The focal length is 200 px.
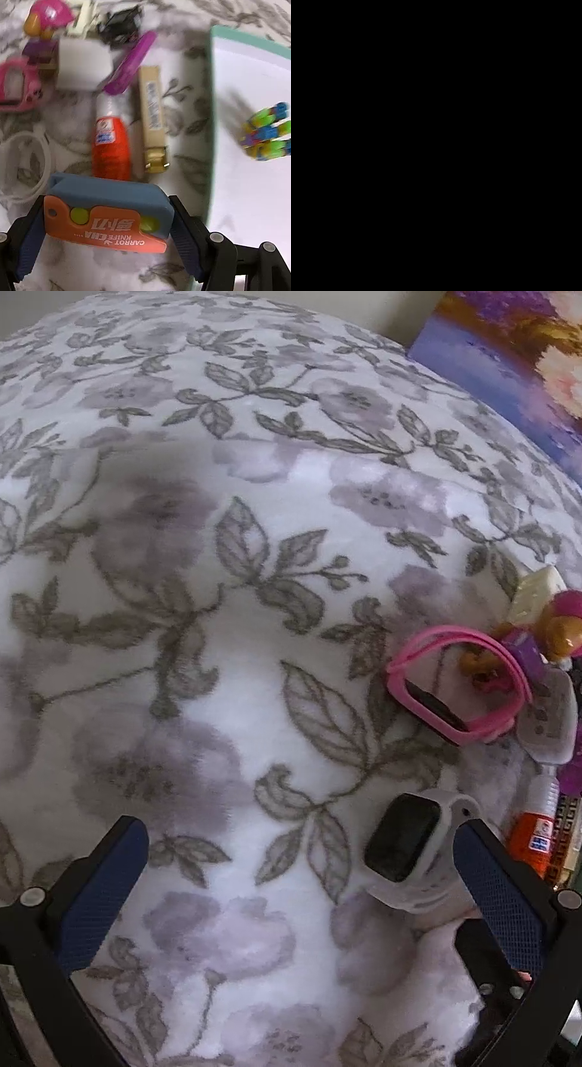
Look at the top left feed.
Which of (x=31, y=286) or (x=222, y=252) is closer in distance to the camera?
(x=222, y=252)

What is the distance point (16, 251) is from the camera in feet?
0.187

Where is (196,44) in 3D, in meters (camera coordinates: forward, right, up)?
(0.171, 0.053, 0.097)

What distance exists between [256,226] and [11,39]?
327 mm

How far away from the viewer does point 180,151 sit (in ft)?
0.496

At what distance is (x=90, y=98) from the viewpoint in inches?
6.25

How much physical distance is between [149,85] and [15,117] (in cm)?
12.7

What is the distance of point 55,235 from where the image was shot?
8.9cm

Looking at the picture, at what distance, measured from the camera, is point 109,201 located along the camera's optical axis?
9.0 centimetres

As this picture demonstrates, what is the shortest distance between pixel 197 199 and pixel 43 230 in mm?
109

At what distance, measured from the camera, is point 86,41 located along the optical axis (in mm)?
136

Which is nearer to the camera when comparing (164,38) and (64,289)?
(64,289)

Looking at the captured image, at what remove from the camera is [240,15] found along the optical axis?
0.601ft

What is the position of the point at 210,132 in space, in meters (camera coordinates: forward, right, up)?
(0.155, 0.053, 0.011)

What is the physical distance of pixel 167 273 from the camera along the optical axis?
13.2cm

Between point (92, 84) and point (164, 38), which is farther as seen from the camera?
point (164, 38)

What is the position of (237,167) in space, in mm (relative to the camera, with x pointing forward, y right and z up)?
(147, 75, -17)

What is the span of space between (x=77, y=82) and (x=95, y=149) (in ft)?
0.174

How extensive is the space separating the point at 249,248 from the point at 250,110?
0.395 feet

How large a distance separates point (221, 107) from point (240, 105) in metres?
0.019

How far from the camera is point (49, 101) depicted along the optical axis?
0.158 m
